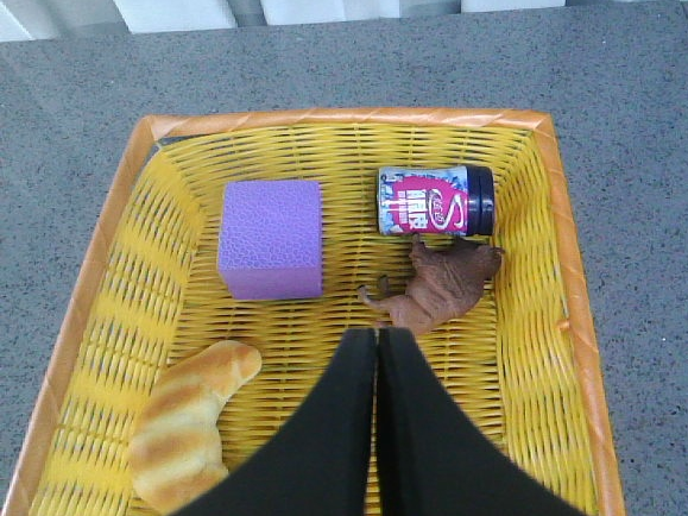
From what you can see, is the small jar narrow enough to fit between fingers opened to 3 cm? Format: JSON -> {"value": false}
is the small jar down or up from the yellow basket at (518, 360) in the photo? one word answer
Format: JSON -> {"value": "up"}
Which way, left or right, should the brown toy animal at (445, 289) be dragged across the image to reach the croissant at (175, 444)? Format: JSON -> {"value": "left"}
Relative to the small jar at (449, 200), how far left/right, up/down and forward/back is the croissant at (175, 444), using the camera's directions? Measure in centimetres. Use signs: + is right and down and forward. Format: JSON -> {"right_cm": -15.7, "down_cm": 13.5, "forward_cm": -6.9}
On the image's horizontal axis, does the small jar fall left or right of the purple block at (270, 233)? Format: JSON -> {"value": "right"}
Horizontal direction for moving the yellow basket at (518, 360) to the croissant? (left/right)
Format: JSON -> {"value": "left"}
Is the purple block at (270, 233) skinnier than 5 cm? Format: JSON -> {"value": false}
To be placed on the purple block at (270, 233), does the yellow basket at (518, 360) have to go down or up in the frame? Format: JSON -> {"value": "up"}
